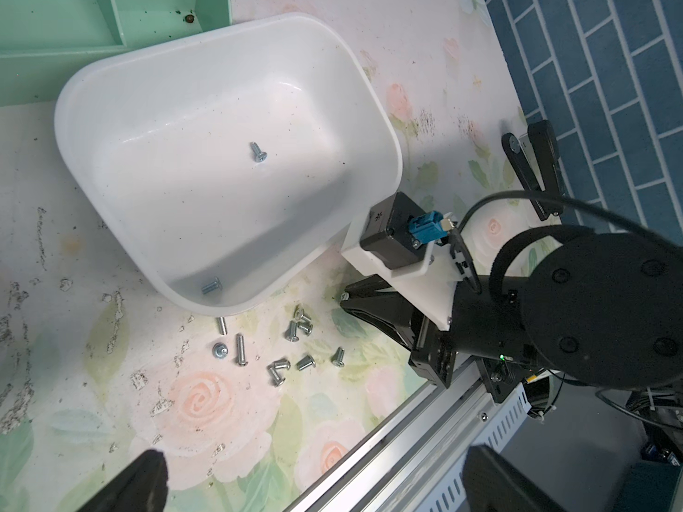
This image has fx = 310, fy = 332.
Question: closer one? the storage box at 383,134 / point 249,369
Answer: point 249,369

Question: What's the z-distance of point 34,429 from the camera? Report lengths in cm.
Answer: roughly 17.5 cm

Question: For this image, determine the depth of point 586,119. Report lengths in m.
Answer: roughly 0.602 m

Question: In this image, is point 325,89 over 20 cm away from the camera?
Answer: yes

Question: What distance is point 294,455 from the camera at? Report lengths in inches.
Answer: roughly 10.4 in

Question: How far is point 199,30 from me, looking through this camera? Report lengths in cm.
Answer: roughly 27.8 cm

